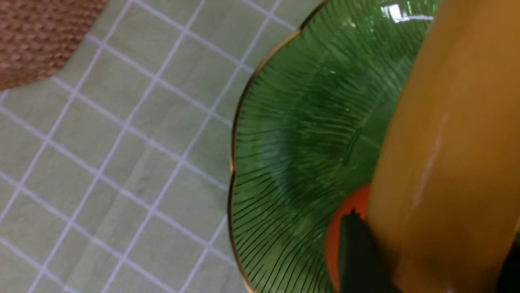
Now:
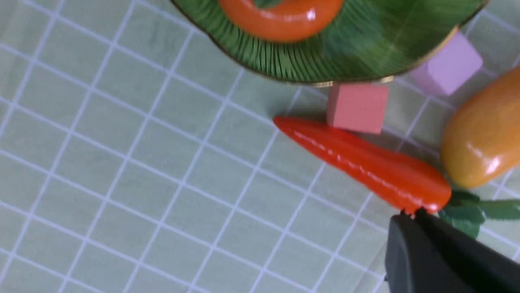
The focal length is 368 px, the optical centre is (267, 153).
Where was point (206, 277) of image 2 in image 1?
out of view
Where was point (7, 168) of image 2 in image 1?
out of view
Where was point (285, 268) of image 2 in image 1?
out of view
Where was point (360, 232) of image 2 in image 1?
out of view
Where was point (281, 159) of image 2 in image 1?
out of view
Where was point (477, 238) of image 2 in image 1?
out of view
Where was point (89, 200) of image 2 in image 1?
out of view
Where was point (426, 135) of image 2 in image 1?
out of view
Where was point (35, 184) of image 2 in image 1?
out of view
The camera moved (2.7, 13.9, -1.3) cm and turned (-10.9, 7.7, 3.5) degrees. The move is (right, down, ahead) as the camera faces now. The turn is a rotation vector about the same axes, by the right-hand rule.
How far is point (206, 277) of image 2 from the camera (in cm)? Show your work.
Same point in image 1: out of view, so can't triangulate
Estimated depth ≈ 31.3 cm
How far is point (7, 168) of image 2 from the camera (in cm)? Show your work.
Same point in image 1: out of view, so can't triangulate
Estimated depth ≈ 29.3 cm
